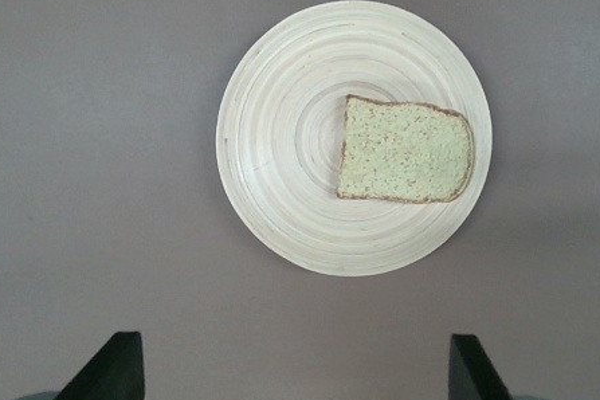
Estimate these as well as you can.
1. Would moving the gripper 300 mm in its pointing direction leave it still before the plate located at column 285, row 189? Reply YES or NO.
YES
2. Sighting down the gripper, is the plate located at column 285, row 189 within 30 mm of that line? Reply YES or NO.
NO
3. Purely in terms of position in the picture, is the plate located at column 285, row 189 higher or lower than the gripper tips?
higher
